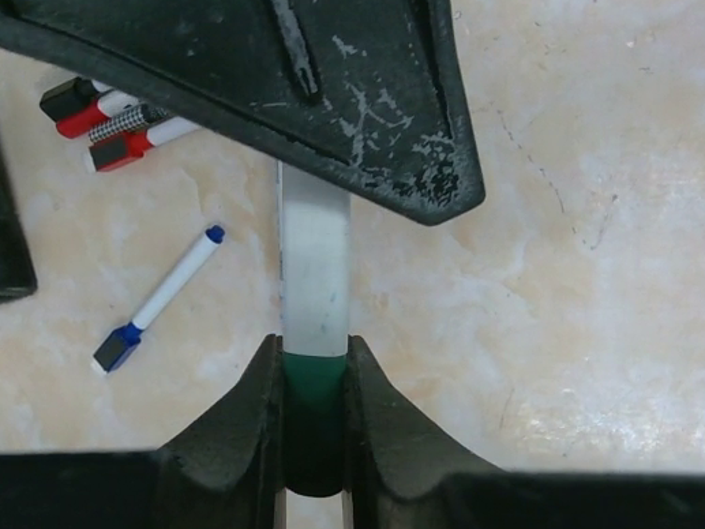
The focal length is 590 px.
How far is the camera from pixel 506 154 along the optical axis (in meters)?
0.247

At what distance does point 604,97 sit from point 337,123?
176mm

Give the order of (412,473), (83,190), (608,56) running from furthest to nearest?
1. (83,190)
2. (608,56)
3. (412,473)

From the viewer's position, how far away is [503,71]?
0.796ft

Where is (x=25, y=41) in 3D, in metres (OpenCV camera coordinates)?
(-0.043, -0.029, 0.074)

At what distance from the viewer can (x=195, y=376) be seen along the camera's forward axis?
306mm

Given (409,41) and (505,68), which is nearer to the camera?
(409,41)

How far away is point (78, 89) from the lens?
0.934 ft

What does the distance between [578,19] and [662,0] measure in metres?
0.028

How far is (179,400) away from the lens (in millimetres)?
312

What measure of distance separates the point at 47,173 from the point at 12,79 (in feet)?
0.178

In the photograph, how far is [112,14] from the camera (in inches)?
3.17

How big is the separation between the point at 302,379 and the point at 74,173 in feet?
0.824

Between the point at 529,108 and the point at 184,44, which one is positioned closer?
the point at 184,44

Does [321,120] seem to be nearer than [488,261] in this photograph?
Yes

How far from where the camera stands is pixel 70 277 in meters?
0.321

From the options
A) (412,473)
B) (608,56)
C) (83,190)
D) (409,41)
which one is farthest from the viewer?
(83,190)

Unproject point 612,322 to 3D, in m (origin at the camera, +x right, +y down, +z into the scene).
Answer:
(0.105, 0.024, 0.245)

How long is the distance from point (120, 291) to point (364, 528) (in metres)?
0.264

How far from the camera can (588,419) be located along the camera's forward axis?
0.831 ft

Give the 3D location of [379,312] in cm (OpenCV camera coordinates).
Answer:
(1.2, 2.2, 27.2)

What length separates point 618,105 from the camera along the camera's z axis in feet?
0.765

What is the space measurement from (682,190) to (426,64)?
17.7 cm
